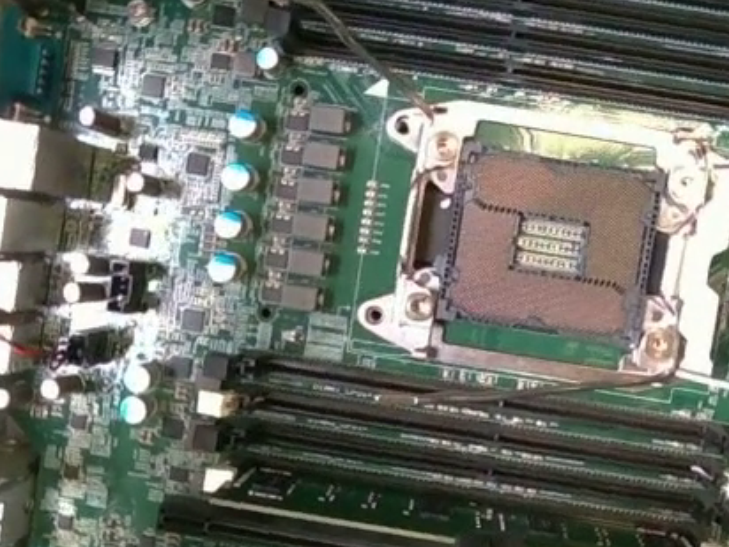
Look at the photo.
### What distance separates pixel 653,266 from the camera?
approx. 19.6 cm

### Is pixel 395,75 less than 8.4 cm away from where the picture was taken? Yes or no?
no

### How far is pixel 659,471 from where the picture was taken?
approx. 19.3 cm

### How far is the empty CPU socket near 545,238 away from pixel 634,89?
approx. 4.9 cm

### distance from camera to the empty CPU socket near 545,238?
approx. 20.1 cm

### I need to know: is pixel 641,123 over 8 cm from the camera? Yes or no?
yes

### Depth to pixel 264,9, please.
approx. 20.4 cm

